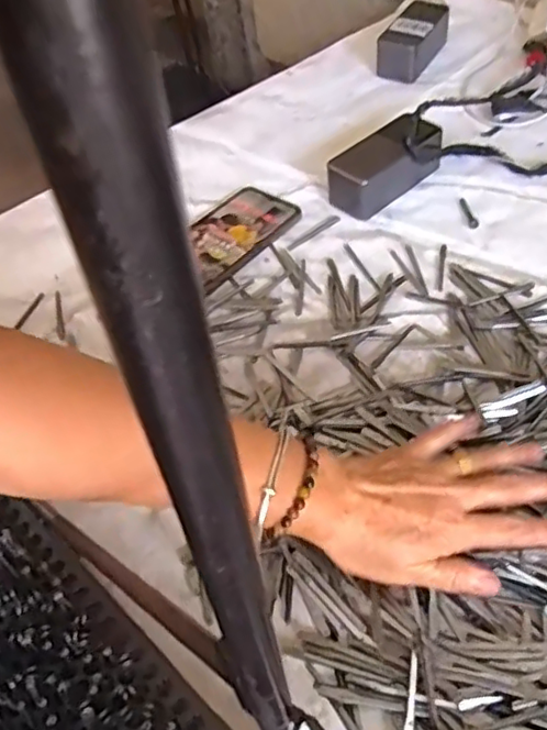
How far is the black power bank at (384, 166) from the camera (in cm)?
67.1
